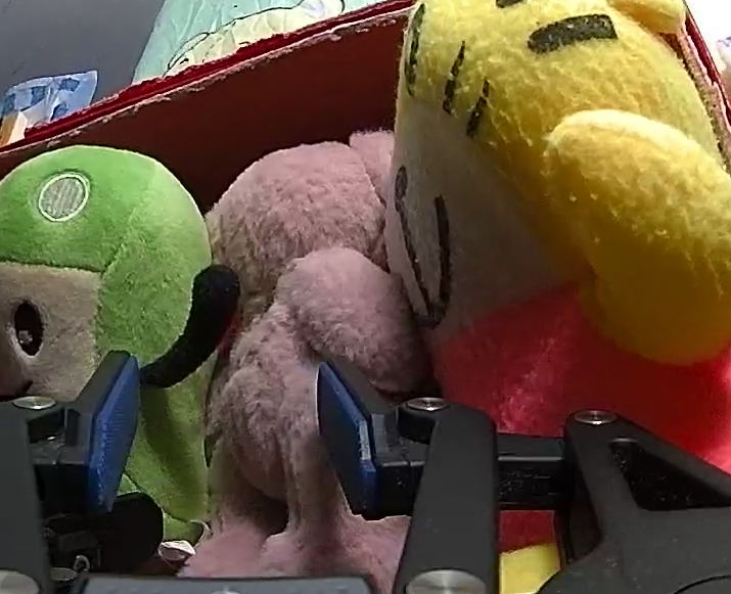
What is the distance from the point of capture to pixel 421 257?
0.545 ft

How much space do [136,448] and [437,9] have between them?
0.435 ft

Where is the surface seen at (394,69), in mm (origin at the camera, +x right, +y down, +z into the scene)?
(10, -71, 232)

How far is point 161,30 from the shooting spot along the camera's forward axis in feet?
1.886

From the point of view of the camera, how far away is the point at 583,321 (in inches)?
5.36

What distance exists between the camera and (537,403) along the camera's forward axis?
5.51 inches

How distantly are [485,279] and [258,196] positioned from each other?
0.280 feet

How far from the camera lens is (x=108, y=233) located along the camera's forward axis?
18.8 cm

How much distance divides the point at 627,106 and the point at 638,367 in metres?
0.045

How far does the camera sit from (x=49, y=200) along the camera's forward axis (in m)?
0.191

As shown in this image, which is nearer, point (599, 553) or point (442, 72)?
point (599, 553)

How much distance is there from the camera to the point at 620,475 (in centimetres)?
8.2

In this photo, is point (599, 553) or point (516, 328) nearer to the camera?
point (599, 553)

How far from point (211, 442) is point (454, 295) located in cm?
9.1

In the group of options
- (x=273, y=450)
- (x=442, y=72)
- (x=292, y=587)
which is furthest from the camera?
(x=273, y=450)

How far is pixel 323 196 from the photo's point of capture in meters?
0.210

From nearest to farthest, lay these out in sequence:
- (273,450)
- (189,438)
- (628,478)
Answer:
(628,478) < (273,450) < (189,438)

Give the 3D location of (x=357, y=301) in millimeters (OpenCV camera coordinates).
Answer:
(-2, 1, 180)

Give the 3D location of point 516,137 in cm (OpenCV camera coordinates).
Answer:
(2.7, -2.7, 13.1)

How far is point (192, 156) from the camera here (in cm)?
26.9

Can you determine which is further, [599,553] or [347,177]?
[347,177]

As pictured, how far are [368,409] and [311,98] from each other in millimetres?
161

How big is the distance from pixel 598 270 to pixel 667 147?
0.023 m
